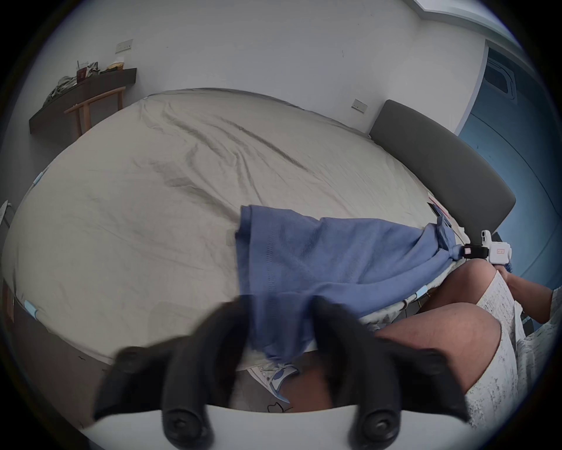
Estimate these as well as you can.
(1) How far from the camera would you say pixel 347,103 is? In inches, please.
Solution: About 47.2in.
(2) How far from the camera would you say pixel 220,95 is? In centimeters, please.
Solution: About 77.4cm.
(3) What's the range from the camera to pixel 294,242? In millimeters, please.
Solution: About 174mm.
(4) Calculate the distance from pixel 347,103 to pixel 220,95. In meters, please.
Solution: About 1.136m.
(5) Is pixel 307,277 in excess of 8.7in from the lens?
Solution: No.
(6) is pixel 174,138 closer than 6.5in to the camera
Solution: No.
